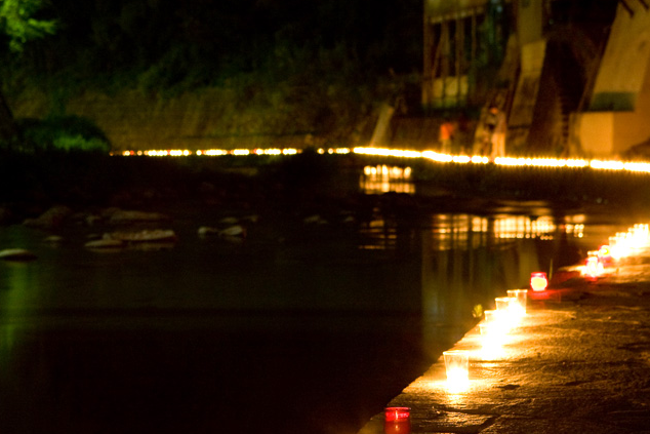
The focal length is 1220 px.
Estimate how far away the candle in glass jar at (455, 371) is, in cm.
710.5
